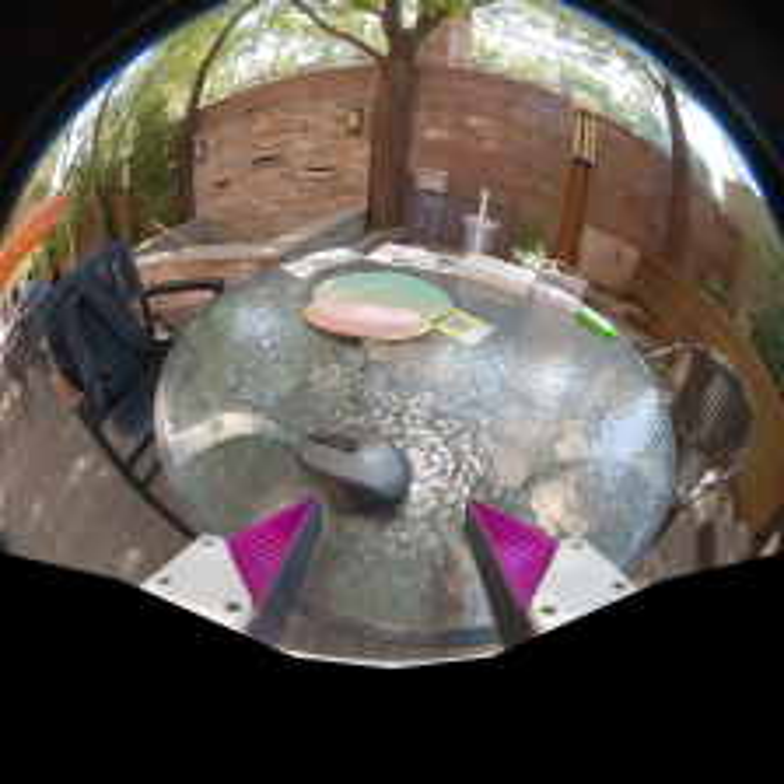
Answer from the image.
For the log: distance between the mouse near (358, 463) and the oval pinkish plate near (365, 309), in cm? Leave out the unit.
24.3
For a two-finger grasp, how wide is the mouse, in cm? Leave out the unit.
5.7
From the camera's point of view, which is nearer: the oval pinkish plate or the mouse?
mouse
